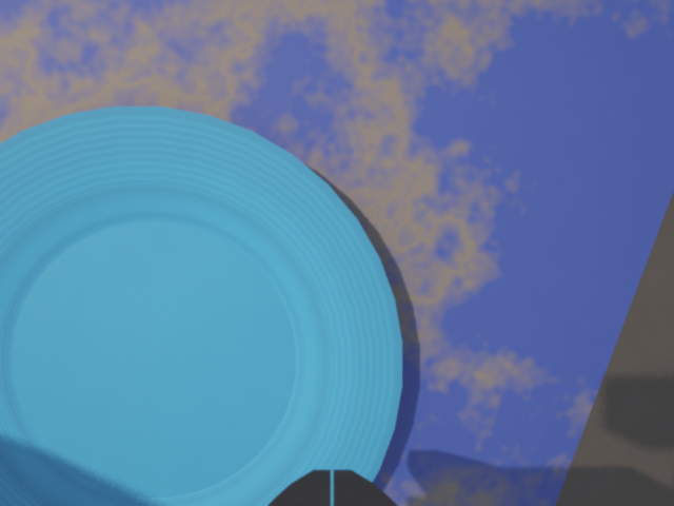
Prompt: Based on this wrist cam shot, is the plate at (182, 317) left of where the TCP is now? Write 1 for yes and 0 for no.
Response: 1

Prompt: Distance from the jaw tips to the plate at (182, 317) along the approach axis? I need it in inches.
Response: Estimated 2.0 in.

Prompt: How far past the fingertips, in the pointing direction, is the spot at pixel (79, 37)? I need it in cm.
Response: 5.1 cm in the pointing direction.

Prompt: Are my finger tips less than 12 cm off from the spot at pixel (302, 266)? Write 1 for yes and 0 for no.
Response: 1

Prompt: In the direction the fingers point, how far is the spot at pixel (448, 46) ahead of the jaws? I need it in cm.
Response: 5.6 cm in the pointing direction.

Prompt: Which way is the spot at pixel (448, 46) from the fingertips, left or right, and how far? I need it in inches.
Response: 2.1 in to the right, roughly.

